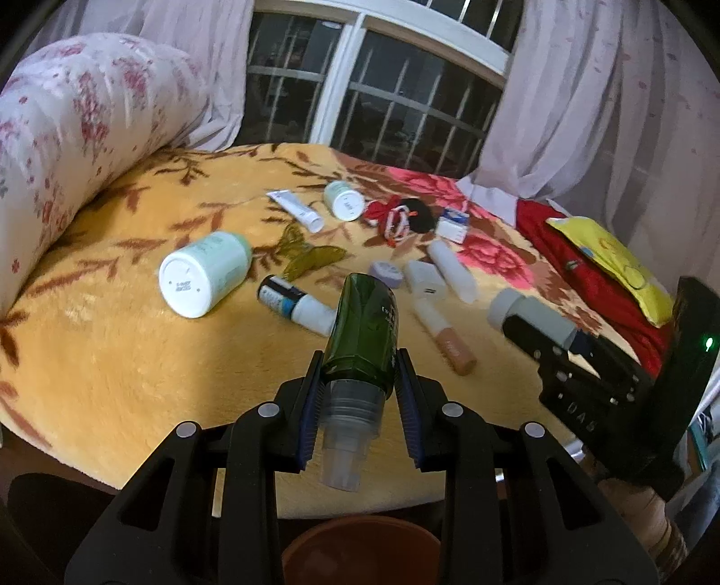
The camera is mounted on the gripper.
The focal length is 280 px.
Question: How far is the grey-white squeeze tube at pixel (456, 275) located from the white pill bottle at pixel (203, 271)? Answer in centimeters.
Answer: 27.4 cm.

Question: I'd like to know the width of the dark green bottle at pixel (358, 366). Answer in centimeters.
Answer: 2.8 cm.

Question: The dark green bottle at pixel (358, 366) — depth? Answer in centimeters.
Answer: 10.1 cm.

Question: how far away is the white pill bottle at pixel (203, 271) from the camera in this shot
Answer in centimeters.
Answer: 14.5 cm.

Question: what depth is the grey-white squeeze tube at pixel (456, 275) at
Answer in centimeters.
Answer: 32.4 cm.

